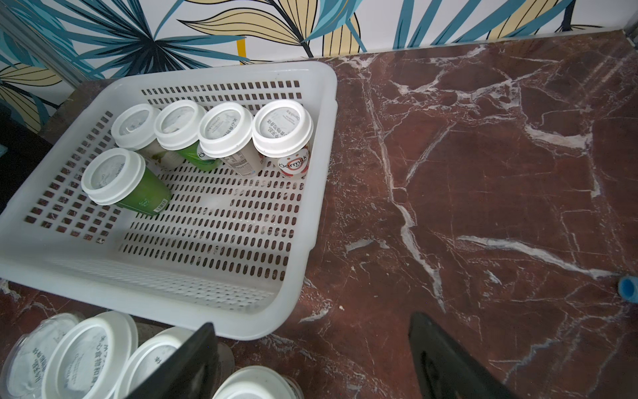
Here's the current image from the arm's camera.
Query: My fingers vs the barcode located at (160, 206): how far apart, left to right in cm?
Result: 22.5 left
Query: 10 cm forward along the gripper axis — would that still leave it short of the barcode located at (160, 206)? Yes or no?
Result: yes
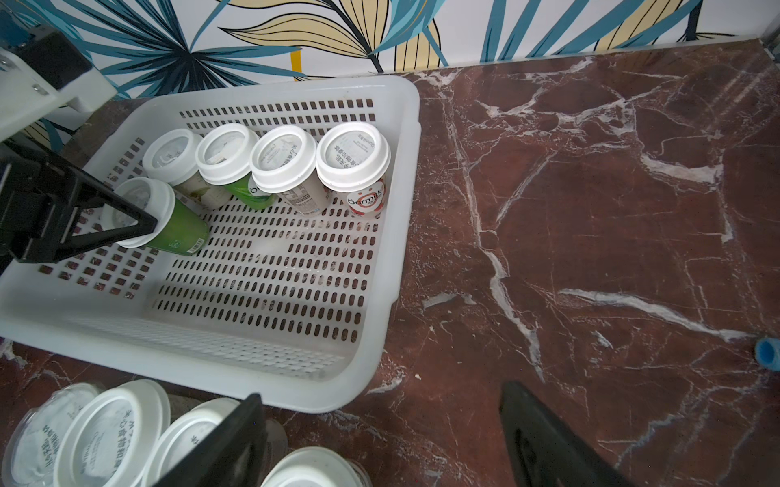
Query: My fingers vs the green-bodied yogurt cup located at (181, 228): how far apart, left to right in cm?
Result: 22.3 left
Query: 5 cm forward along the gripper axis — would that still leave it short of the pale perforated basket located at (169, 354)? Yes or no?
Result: yes
